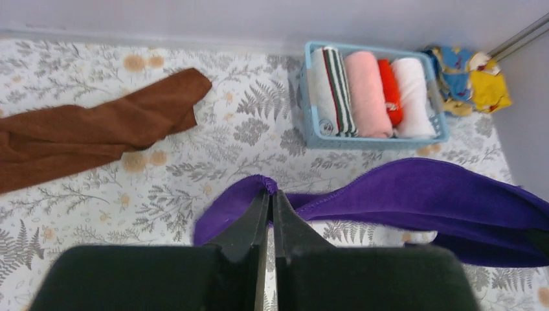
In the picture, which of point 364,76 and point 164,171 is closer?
point 164,171

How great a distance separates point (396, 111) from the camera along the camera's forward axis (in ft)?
1.93

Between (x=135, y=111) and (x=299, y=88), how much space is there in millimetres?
334

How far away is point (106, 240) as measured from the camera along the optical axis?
1.459 feet

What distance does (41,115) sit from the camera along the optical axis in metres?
0.44

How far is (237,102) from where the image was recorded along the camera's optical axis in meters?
0.57

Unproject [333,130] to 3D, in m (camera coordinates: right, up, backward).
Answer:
(0.107, 0.051, -0.516)

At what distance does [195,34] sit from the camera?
1.879ft

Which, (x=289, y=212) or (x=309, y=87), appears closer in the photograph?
(x=289, y=212)

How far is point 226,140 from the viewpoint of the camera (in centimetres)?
54.2

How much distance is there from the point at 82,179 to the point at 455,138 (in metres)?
0.81

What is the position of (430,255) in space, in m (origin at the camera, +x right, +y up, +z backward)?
(0.019, -0.012, -0.034)

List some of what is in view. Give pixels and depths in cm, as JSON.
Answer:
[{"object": "rust-brown towel", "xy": [90, 133], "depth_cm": 45.5}]

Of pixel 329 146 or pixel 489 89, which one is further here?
pixel 489 89

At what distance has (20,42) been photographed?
1.641 feet

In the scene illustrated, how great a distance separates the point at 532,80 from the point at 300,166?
64.1 centimetres

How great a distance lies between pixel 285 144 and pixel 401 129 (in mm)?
251

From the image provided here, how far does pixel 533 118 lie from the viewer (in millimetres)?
691
